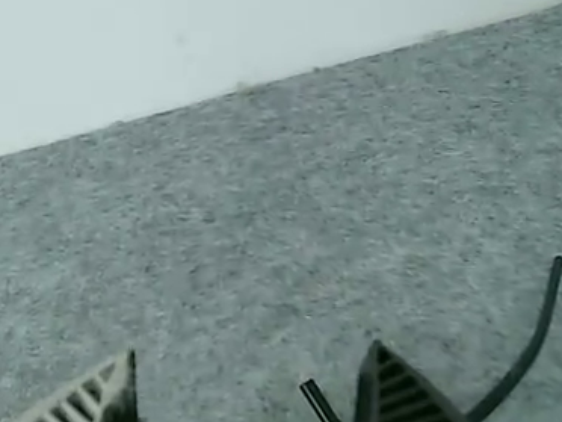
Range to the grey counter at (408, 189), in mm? Approx. 334 mm.
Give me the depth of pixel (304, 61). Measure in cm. Approx. 41.9 cm.
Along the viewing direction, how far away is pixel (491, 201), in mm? Approx. 322 mm.
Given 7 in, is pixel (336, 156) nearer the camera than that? No.
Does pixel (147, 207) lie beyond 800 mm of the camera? No.
